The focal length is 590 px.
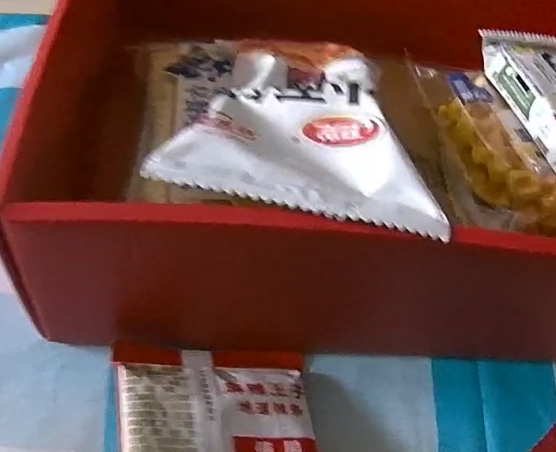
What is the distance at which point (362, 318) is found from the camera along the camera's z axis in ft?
0.570

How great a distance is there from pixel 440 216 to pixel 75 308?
0.104 meters

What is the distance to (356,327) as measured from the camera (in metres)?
0.179

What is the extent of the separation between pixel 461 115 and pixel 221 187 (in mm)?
146

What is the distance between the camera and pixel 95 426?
0.551ft

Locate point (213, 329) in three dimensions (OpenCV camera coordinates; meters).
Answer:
(-0.019, 0.031, 0.176)

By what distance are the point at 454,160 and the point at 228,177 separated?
13.6cm

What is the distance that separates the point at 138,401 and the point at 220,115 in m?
0.083

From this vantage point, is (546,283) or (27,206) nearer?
(27,206)

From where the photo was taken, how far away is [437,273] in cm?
15.5

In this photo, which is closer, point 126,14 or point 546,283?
point 546,283

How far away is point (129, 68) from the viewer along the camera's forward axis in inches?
10.04

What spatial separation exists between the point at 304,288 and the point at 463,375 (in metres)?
0.078

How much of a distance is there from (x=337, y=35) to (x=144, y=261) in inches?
7.58

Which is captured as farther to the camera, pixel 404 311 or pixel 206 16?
pixel 206 16

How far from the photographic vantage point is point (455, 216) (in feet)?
0.763

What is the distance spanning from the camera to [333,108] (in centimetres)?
16.3

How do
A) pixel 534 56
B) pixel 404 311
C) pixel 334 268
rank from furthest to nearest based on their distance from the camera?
pixel 534 56, pixel 404 311, pixel 334 268

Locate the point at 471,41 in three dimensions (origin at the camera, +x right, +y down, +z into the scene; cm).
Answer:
(10.4, -10.3, 29.8)

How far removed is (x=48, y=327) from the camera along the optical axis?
17.1cm

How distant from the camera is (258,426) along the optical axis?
0.539 feet

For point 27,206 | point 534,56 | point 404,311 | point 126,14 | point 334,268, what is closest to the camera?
point 27,206

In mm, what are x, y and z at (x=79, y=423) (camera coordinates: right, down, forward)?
(-61, 60, 167)
